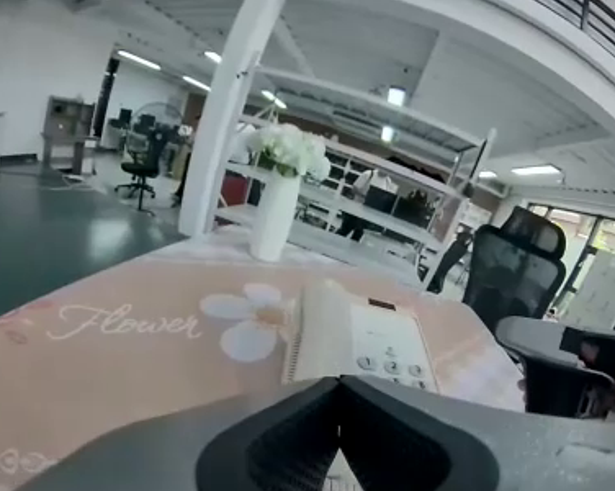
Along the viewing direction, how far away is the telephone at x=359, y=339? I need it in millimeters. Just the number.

242

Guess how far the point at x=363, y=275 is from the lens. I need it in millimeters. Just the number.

592

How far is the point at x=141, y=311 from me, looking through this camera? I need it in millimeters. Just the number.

265

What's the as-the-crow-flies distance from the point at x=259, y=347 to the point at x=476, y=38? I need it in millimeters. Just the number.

2331

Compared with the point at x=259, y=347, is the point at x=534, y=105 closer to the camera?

no

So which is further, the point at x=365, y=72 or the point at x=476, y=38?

point at x=365, y=72

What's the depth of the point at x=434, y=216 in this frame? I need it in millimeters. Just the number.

2128

